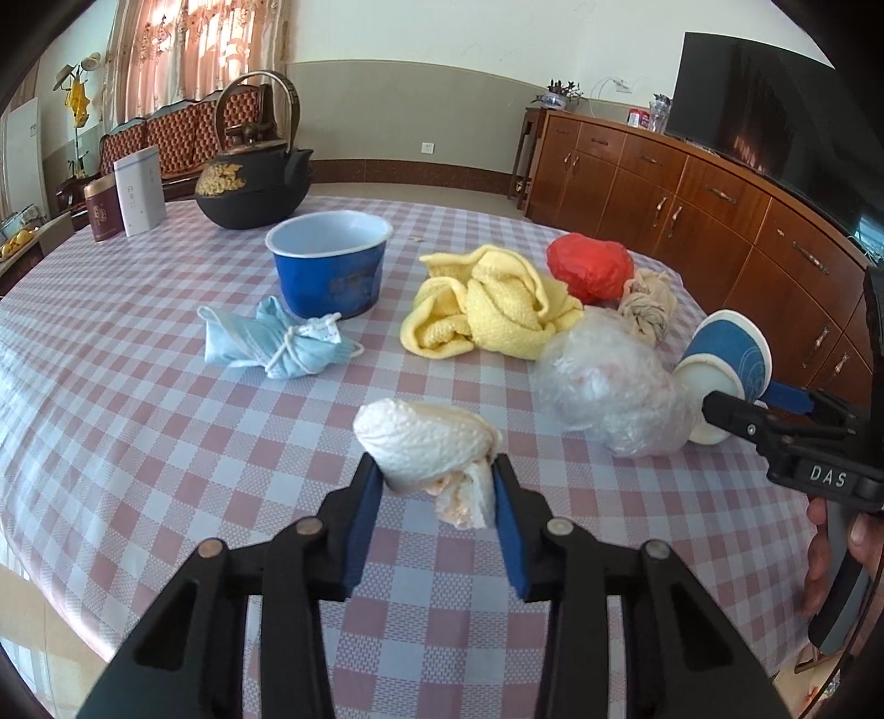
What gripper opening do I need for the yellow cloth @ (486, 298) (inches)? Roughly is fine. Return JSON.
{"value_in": 2}

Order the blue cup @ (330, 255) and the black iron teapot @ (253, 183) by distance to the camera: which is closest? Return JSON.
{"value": "blue cup"}

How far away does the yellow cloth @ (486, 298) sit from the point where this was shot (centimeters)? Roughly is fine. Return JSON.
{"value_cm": 17}

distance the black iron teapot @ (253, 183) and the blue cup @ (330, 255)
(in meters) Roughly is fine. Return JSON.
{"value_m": 0.21}

